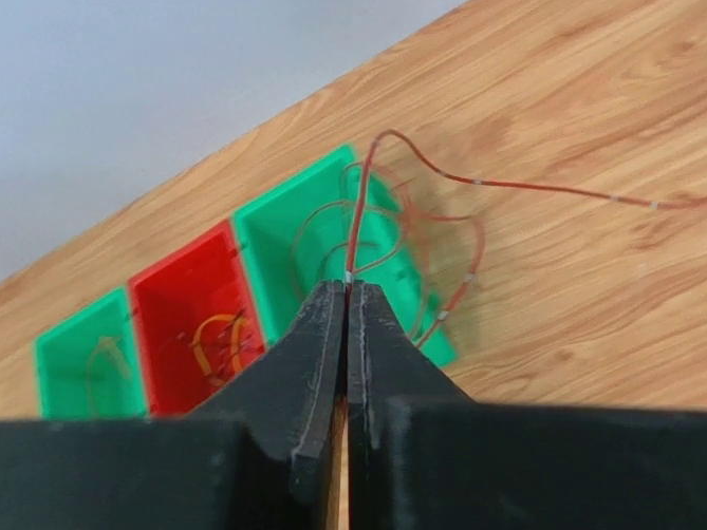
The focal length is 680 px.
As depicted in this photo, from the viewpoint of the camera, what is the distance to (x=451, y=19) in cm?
62.1

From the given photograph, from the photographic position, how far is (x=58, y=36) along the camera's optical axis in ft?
1.754

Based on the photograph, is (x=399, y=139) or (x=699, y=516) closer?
(x=699, y=516)

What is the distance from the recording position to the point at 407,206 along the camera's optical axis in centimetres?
58.7

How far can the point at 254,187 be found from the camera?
2.218 feet

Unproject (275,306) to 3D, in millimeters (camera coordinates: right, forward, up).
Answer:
(-62, 538, -32)

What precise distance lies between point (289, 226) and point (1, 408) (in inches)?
16.67

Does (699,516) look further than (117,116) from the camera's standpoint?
No

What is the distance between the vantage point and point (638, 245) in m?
0.488

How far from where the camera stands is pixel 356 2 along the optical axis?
1.919 ft

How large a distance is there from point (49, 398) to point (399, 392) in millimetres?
608

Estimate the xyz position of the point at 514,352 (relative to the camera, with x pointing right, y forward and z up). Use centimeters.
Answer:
(11.8, 50.9, -6.4)

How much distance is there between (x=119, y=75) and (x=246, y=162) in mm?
155

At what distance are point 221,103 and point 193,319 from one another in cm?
21.0

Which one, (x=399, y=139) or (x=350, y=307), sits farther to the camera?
(x=399, y=139)

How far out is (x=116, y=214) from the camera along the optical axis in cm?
76.3

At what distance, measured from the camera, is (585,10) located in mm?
559

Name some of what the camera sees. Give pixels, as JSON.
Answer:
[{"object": "red strand", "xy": [566, 191]}]
